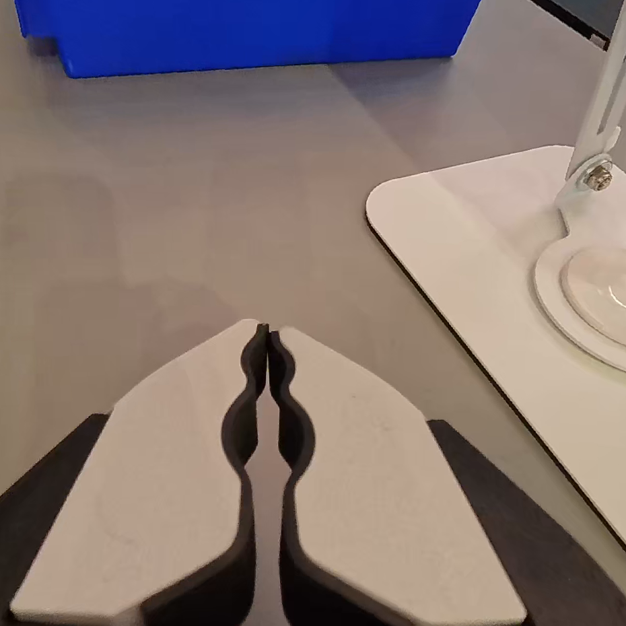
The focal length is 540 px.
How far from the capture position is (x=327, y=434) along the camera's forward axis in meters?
0.092

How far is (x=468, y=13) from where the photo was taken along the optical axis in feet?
1.272

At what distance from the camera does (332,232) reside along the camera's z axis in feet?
0.890

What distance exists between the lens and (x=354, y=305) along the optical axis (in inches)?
9.55

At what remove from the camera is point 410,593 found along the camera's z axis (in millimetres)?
66

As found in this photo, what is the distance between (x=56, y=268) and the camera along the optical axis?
0.227 m

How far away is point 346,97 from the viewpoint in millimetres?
357

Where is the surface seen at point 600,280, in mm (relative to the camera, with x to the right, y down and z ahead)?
(128, -13, 262)

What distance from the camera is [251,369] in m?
0.113

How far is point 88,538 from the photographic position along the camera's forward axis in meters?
0.068
